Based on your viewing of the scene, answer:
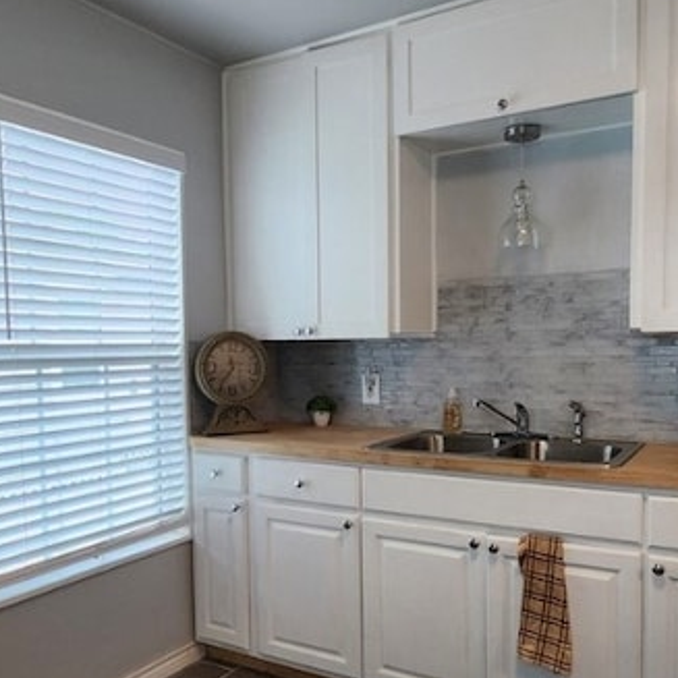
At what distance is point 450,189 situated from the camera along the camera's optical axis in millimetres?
2884

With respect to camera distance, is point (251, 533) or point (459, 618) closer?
point (459, 618)

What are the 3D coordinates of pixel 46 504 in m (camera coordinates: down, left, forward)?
(0.55, 0.95, 2.26)

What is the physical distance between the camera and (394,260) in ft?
8.70

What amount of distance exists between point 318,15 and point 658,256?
1.43 m

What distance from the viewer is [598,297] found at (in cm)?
258

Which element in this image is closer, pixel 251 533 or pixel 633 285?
pixel 633 285

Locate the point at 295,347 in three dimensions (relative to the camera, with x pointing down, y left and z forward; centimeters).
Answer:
(5, 20, 328)

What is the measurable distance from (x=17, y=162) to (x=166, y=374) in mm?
910

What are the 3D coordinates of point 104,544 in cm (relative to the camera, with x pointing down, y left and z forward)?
(73, 83, 243)

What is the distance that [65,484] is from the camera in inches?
91.5

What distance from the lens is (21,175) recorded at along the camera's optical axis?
2.23m

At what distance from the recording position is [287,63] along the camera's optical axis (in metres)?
2.85

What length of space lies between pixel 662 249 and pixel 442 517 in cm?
107

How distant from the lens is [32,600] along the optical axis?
7.14 feet

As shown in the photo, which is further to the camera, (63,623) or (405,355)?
(405,355)

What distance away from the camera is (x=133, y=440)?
2581 mm

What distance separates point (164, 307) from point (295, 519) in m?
0.96

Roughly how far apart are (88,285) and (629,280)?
1885mm

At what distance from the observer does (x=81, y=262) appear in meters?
2.41

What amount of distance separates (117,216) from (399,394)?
1.32 m
